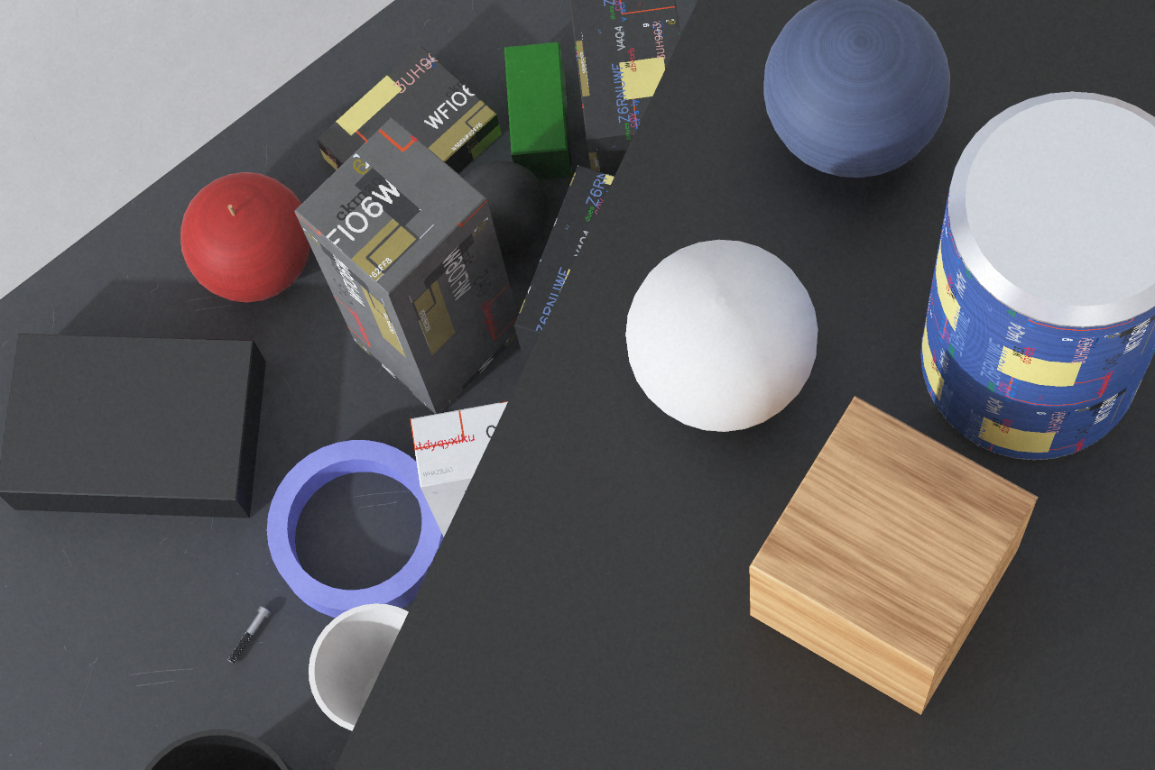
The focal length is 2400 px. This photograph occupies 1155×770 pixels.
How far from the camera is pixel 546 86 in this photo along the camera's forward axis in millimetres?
1401

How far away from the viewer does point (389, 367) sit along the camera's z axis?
1.376m

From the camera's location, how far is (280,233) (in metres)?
1.360

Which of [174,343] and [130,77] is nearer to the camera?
[174,343]

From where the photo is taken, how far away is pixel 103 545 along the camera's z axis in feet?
4.495

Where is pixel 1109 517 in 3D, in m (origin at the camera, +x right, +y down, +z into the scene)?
(0.158, 0.039, 0.712)

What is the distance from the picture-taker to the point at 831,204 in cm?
75.2

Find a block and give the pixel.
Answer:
(538, 109)

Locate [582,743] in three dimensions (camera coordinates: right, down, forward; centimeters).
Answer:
(0.1, 10.5, 70.1)

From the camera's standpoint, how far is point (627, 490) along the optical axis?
0.726 m

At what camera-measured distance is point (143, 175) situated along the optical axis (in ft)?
6.155

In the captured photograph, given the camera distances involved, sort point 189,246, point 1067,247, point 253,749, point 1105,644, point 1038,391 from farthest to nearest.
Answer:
point 189,246 → point 253,749 → point 1105,644 → point 1038,391 → point 1067,247

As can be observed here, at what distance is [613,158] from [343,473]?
0.249 m

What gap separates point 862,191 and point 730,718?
0.172m

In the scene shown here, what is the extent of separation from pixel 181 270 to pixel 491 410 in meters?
0.297

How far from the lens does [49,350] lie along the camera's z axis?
137.1cm

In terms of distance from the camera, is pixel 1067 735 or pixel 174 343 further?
pixel 174 343

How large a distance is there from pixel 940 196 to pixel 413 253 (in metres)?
0.495
